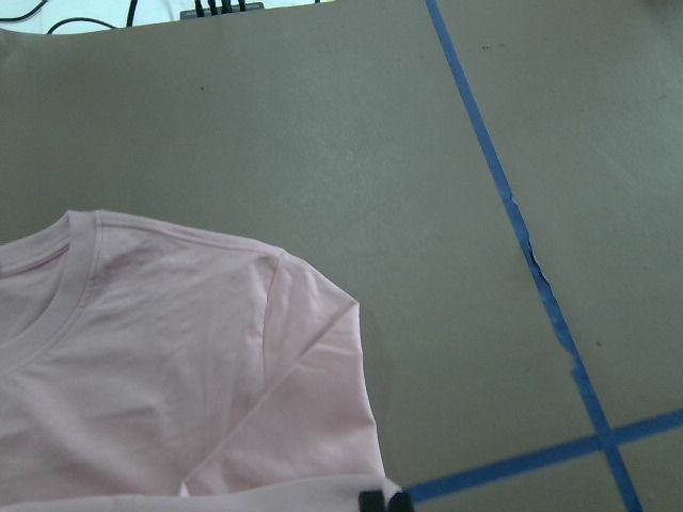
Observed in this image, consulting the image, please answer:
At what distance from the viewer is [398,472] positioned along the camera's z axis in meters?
0.30

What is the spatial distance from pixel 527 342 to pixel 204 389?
0.21 meters

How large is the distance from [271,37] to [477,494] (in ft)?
1.26

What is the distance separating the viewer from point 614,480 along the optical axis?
302 mm

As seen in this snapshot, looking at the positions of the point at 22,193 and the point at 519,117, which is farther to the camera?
the point at 519,117

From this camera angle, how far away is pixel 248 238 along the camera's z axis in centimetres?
35.1

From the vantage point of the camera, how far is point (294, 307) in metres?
0.33

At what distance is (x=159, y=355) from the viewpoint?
0.32 meters

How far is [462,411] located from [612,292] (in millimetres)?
142

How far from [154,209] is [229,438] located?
0.555 feet

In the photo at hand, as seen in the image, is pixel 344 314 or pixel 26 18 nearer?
pixel 344 314

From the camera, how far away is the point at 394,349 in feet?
1.07

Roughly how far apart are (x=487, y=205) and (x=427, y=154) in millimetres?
62

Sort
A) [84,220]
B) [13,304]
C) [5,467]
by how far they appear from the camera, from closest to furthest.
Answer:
[5,467] < [13,304] < [84,220]

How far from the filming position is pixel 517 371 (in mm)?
325

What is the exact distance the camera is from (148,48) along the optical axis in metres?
0.41

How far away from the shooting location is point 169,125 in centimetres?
38.5

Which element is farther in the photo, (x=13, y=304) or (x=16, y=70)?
(x=16, y=70)

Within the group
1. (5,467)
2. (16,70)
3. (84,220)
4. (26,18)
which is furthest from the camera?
(26,18)

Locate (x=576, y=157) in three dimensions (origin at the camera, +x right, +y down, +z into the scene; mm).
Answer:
(188, -78, 397)

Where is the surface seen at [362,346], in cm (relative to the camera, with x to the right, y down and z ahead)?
(1.3, 6.1, 32.6)

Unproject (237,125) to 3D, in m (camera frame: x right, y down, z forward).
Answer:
(-0.083, -0.102, 0.389)

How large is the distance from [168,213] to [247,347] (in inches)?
4.56
